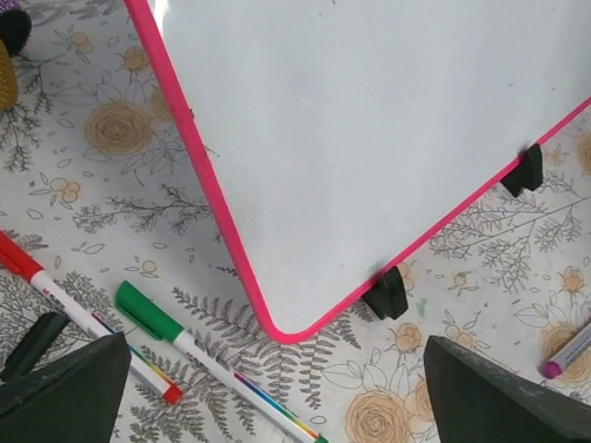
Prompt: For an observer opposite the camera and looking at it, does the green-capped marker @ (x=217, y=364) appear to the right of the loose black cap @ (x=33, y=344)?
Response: no

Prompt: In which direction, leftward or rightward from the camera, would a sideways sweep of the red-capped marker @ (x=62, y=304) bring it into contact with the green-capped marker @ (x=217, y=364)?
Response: rightward

